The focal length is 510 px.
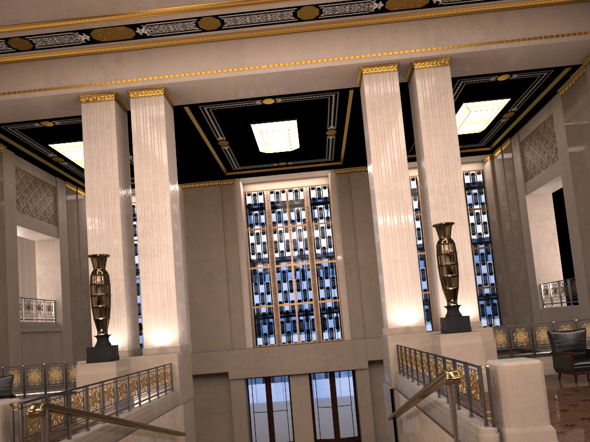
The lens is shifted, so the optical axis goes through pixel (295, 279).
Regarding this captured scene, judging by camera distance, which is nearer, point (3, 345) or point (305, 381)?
point (3, 345)

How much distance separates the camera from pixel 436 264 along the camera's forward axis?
32.1 feet

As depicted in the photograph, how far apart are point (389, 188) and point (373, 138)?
3.48 feet

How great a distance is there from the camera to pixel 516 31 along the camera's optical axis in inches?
392

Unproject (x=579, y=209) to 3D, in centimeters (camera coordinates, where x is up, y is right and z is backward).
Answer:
(161, 656, -1169)

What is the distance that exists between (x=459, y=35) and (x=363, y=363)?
31.4 ft

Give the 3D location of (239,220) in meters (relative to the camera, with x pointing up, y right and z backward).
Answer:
(1.98, -1.86, -16.97)

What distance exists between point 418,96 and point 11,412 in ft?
29.2

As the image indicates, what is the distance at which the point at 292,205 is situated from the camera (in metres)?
17.5

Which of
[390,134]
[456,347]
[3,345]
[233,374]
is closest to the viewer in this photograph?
[456,347]

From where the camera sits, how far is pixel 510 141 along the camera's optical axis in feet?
50.1

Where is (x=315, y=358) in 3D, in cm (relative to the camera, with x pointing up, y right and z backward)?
(-252, 65, -1604)

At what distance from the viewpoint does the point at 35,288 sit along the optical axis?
1772 cm

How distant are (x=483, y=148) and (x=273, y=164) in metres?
6.79

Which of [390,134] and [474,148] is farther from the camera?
[474,148]

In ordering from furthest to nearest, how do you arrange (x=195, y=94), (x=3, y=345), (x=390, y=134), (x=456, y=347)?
(x=3, y=345)
(x=195, y=94)
(x=390, y=134)
(x=456, y=347)

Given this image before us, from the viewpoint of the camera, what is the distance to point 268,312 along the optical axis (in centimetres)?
1722

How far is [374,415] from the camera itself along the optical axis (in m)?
16.4

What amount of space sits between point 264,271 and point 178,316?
753 centimetres

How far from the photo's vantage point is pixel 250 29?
10.1m

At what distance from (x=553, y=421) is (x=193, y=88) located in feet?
29.2

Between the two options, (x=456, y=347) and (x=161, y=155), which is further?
(x=161, y=155)

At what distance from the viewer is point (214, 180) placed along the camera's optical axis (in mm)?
16955
